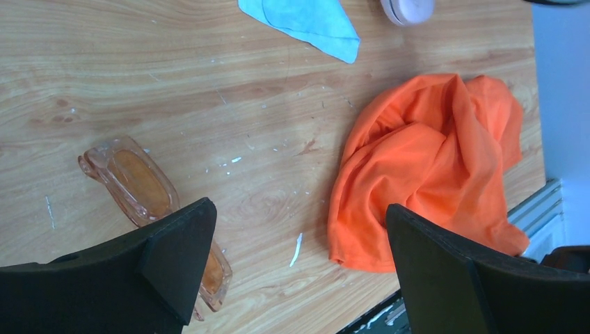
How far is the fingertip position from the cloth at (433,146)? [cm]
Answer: 22.4cm.
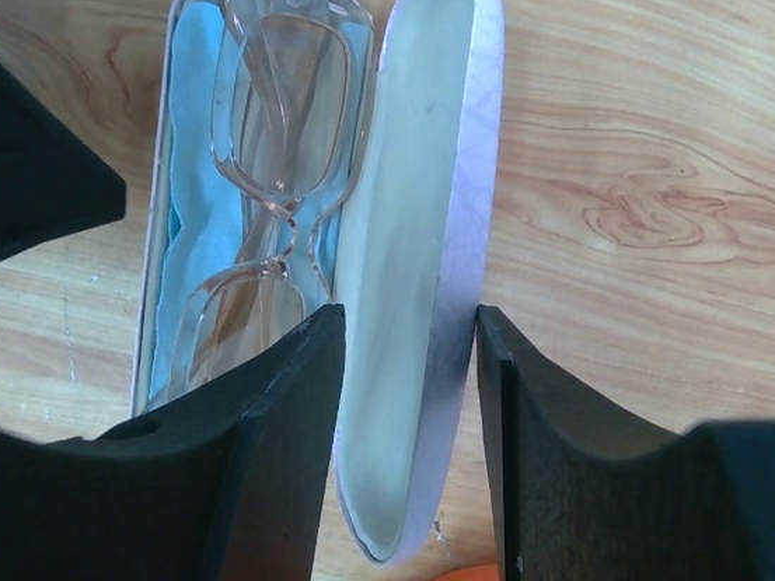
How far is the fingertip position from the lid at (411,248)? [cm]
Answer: 1.8cm.
